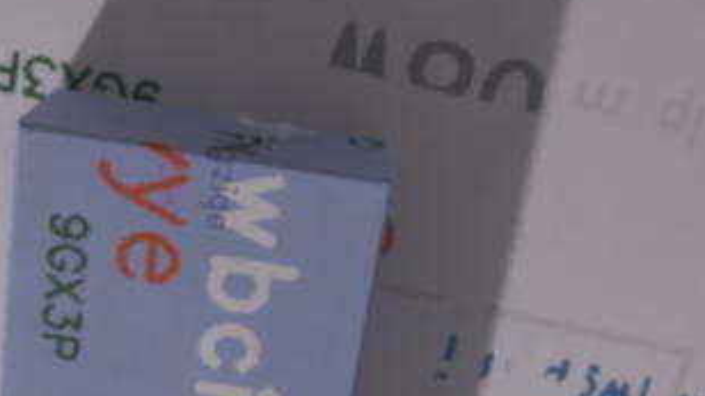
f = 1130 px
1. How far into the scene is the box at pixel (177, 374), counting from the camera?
The estimated depth of the box at pixel (177, 374) from the camera is 17.8 centimetres.
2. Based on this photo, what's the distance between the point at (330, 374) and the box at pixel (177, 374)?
The vector from the point at (330, 374) to the box at pixel (177, 374) has a length of 2.4 centimetres.
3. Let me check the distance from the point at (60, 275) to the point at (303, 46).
A string stretched from the point at (60, 275) to the point at (303, 46) would measure 5.5 centimetres.
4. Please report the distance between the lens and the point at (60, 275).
In camera coordinates, the point at (60, 275) has a depth of 17.3 centimetres.
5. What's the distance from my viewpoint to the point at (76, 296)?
The range from the camera to the point at (76, 296) is 17.4 centimetres.
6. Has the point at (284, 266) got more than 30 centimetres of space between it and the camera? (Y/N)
N.
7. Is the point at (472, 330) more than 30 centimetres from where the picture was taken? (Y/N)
N.
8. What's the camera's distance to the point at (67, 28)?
The point at (67, 28) is at a depth of 18.9 centimetres.
